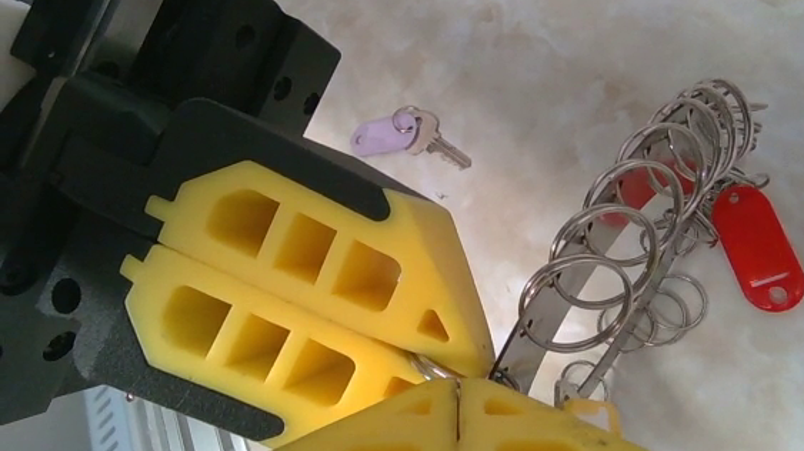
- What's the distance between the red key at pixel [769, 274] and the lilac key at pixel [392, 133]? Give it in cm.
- 20.9 cm
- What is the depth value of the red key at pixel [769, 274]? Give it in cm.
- 20.1 cm
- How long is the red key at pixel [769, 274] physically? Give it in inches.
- 1.9 in
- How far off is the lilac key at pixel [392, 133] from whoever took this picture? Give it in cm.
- 33.1 cm
